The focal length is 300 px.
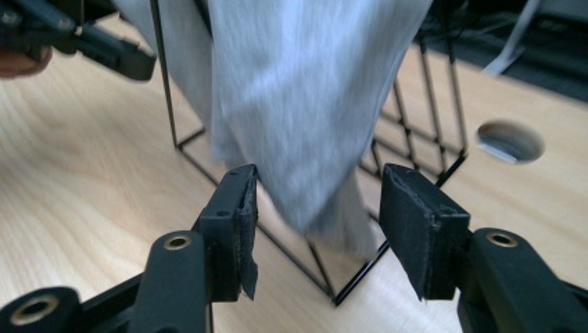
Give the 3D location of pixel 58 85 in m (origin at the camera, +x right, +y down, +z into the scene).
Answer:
(-0.276, -0.095, 0.351)

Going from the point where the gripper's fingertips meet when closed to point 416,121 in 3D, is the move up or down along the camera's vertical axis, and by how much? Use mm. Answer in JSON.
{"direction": "up", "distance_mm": 48}

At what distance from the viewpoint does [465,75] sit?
1.026ft

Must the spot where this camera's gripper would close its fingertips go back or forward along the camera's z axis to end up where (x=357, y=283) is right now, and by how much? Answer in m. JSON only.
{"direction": "forward", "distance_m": 0.074}

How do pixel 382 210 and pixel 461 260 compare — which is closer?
pixel 461 260

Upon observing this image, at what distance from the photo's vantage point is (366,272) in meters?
0.190

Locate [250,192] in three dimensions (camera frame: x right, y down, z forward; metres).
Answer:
(-0.012, 0.007, 0.087)

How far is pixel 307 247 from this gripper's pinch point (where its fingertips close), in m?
0.105

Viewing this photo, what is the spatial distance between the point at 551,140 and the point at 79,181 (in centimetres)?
40.0

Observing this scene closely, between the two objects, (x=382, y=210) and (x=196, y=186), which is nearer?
(x=382, y=210)

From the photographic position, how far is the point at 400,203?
85mm

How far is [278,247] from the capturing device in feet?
0.676

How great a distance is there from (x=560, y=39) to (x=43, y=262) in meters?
2.071

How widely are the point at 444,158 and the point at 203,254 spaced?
22.5 cm

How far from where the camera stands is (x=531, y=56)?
1.407 m

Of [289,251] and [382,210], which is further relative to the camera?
[289,251]

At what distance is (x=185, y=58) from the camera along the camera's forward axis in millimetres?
159

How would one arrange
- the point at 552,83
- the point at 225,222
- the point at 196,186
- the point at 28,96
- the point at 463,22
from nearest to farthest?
the point at 225,222
the point at 196,186
the point at 28,96
the point at 552,83
the point at 463,22

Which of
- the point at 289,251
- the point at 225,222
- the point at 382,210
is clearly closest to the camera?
the point at 225,222

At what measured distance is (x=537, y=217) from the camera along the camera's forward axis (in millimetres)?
208

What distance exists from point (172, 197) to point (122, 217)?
0.127 ft

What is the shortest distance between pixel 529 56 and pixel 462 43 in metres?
0.294

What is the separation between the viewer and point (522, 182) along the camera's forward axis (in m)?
0.226

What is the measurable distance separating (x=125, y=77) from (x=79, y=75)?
22.9 centimetres

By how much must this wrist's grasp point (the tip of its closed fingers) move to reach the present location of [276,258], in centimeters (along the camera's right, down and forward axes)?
(-2.0, 5.5, 8.9)

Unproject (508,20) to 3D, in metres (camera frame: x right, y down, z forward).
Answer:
(1.118, -0.760, 1.556)

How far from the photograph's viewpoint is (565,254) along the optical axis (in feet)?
0.624
